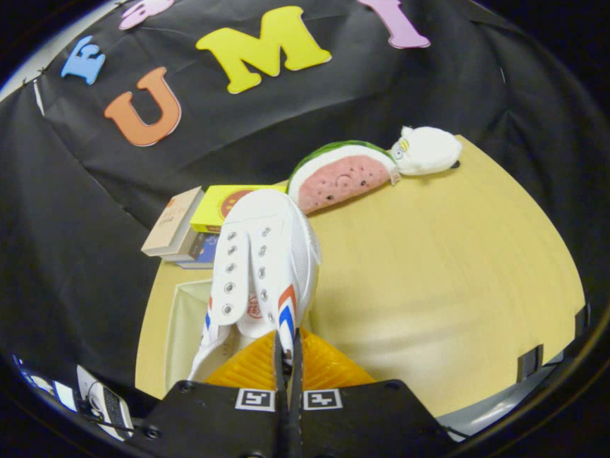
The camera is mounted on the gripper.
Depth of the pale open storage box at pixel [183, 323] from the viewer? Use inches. 12.5 in
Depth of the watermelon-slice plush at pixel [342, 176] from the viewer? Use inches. 20.9 in
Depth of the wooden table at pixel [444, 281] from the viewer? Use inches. 13.8 in
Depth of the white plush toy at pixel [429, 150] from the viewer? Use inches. 18.8 in
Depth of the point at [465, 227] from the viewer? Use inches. 15.9 in
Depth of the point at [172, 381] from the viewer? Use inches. 8.8 in
